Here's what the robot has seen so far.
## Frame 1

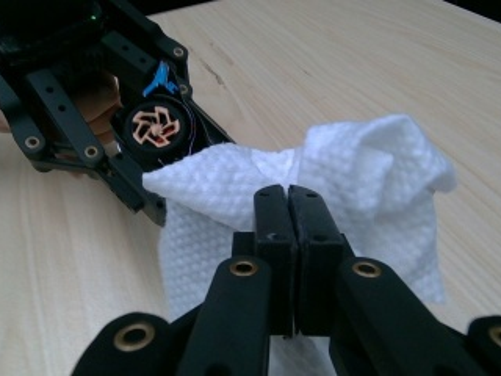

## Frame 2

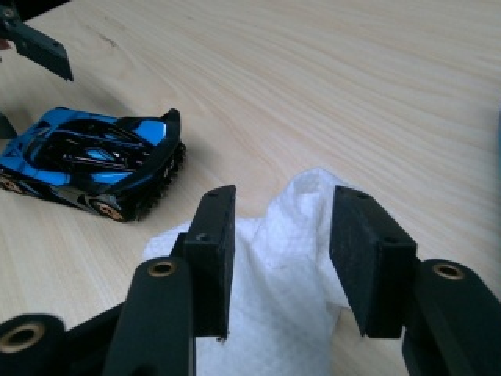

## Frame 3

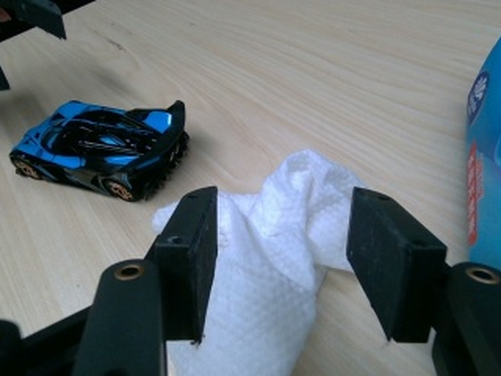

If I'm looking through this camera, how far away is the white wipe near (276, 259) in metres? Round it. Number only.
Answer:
0.16
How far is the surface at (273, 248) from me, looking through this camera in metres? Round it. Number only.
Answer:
0.16
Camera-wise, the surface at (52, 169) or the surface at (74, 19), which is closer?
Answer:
surface at (52, 169)
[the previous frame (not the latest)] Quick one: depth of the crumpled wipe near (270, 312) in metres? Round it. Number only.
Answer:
0.14
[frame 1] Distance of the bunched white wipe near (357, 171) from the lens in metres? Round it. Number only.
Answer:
0.09
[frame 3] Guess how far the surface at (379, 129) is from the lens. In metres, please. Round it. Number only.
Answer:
0.23
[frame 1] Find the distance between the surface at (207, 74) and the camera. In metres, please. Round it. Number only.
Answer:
0.34
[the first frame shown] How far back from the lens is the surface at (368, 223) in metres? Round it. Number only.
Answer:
0.10
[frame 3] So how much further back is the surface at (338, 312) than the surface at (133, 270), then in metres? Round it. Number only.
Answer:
0.09
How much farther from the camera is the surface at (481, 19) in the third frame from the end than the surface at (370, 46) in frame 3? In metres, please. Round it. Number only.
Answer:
0.11
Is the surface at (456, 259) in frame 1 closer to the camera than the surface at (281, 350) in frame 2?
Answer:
No
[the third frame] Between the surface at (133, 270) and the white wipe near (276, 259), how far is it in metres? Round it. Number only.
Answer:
0.10
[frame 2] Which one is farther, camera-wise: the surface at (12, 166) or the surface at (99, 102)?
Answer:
surface at (99, 102)
